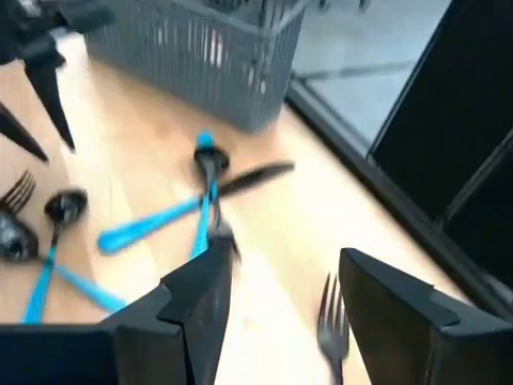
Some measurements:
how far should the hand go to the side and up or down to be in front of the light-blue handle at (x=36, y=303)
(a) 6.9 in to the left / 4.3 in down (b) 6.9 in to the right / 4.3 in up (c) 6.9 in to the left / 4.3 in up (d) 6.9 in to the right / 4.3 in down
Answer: (a)
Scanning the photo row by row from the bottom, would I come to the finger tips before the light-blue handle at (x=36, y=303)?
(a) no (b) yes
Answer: (a)
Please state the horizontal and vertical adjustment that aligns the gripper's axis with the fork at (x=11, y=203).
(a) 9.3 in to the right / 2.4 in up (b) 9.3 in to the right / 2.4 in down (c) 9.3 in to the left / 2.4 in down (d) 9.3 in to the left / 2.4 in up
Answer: (c)
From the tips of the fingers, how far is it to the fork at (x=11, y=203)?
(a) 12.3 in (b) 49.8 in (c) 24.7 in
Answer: (a)
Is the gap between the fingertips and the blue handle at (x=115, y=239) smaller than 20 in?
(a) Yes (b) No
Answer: (a)
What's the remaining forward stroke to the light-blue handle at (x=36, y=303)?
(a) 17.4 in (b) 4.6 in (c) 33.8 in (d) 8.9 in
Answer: (b)
